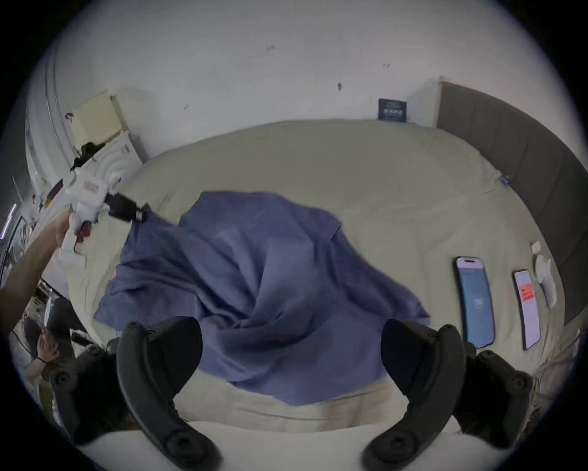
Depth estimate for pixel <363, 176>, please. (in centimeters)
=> Close to 36.5 cm.
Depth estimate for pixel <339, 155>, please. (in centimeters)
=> Close to 45.0 cm.
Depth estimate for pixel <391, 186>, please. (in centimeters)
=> Close to 32.9 cm.
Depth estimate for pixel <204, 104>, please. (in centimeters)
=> Close to 81.7 cm.
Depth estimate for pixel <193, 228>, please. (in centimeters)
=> Close to 31.2 cm.
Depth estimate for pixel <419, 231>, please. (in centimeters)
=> Close to 24.8 cm.
